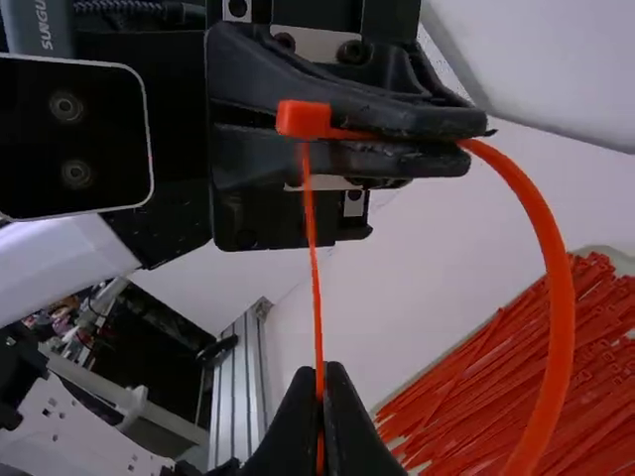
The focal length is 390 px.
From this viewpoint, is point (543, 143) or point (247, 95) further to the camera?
point (543, 143)

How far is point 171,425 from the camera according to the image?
115.8 cm

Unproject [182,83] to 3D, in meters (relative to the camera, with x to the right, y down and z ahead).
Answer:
(-0.047, -0.055, 0.134)

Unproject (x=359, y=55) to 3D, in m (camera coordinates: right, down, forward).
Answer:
(0.012, -0.057, 0.117)

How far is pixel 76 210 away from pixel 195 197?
0.308 feet

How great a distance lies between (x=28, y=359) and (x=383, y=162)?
1.262ft

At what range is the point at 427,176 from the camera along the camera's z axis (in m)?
0.065

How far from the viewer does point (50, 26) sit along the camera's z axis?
4.12 inches

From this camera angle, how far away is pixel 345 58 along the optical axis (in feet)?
0.382

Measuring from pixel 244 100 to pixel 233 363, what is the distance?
77.2 cm

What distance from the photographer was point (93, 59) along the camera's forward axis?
11.7cm

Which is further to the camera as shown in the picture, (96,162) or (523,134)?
(523,134)

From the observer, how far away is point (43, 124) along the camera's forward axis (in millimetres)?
103

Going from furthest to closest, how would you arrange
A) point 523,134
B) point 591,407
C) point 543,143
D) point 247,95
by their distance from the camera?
point 523,134, point 543,143, point 591,407, point 247,95

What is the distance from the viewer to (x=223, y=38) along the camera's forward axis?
0.101m

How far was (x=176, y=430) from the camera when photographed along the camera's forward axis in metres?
1.164

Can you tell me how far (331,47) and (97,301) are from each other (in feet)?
7.153
